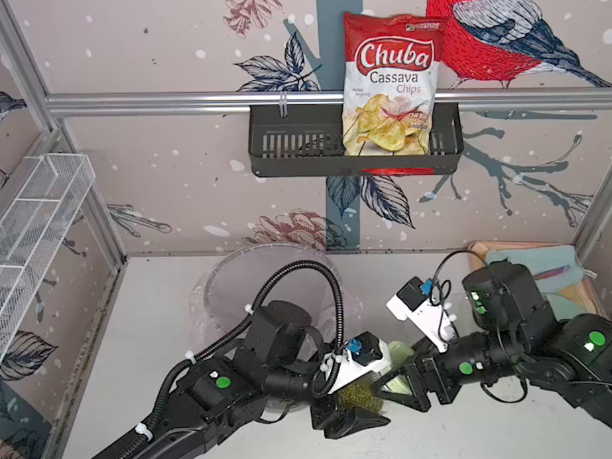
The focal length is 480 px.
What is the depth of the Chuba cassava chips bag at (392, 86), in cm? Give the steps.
Opposite edges: (389, 156), (394, 15)
True size: about 24.7 cm
Apparent size = sqrt((394 - 389)^2 + (156 - 15)^2) = 141 px
Distance = focal length * true size / apparent size = 480 * 24.7 / 141 = 84.1 cm
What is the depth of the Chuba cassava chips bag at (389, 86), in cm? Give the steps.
Opposite edges: (341, 84), (437, 87)
True size: about 17.6 cm
Apparent size = sqrt((437 - 341)^2 + (87 - 84)^2) = 96 px
Distance = focal length * true size / apparent size = 480 * 17.6 / 96 = 88.0 cm
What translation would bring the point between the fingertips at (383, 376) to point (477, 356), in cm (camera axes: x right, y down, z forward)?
9.5, -4.0, -10.2
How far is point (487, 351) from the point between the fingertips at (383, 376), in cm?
15.3
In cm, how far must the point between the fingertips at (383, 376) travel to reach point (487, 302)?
19.6
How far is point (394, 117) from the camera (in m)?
0.90
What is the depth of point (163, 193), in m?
1.15
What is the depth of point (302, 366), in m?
0.62
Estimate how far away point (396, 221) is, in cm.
123.9
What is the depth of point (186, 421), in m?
0.50
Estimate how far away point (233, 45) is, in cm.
90.4
